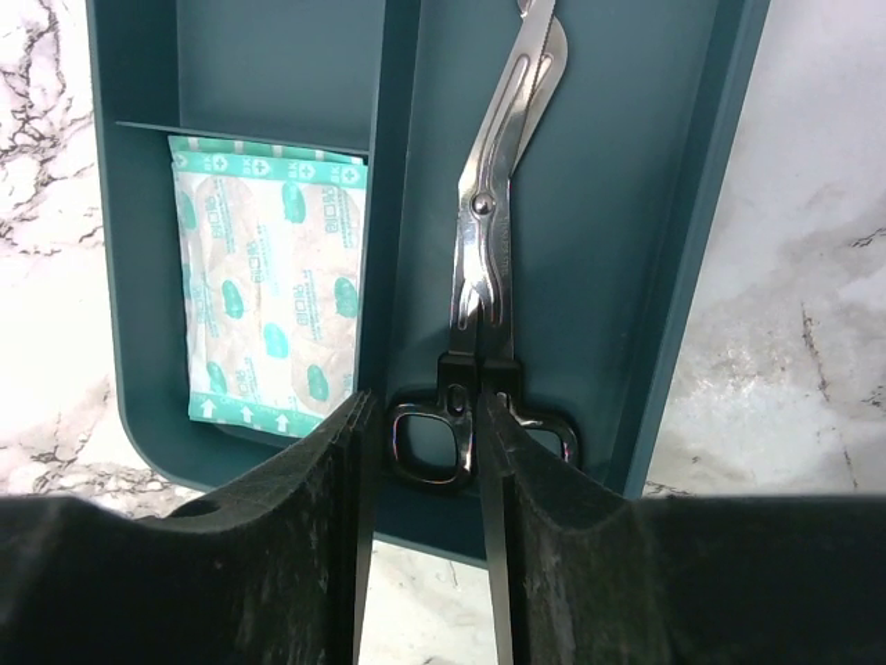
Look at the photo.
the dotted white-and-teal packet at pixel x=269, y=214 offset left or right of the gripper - Left: 0.047 m.
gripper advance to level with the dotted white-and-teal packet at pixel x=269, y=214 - 0.052 m.
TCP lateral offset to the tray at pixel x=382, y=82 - Left: 0.009 m.
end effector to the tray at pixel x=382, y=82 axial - 0.049 m.
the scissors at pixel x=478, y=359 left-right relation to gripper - Right.
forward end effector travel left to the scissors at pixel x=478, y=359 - 0.016 m.
